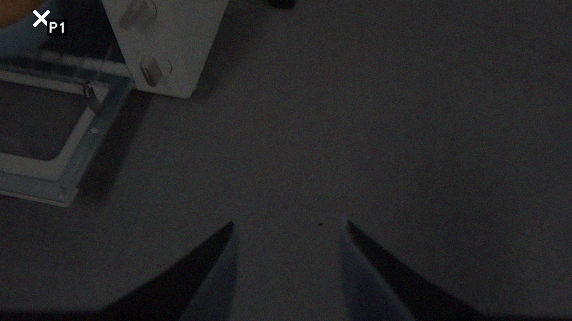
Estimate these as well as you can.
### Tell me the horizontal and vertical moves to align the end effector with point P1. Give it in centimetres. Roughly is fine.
left by 24 centimeters; up by 4 centimeters

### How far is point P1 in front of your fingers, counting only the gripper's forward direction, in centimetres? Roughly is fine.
around 30 centimeters

